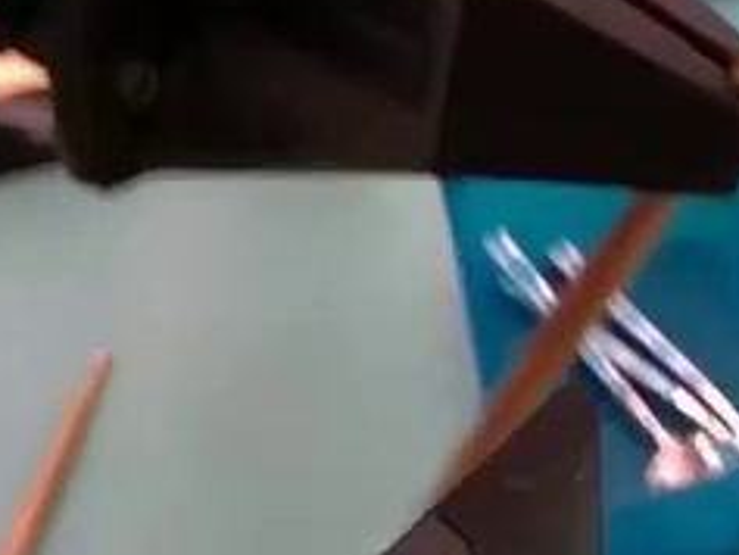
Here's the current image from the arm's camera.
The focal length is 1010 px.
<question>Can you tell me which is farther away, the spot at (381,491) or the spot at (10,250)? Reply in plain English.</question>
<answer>The farther one is the spot at (10,250).</answer>
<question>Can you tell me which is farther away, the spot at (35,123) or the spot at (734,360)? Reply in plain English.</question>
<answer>The farther one is the spot at (35,123).</answer>
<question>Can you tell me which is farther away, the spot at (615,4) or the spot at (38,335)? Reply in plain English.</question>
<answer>The farther one is the spot at (38,335).</answer>
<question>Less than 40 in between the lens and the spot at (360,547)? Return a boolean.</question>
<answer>true</answer>
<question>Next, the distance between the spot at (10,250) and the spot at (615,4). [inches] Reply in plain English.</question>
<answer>~19.5 in</answer>
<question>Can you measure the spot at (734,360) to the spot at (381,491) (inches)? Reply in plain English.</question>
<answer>Straight line: 5.8 in.</answer>
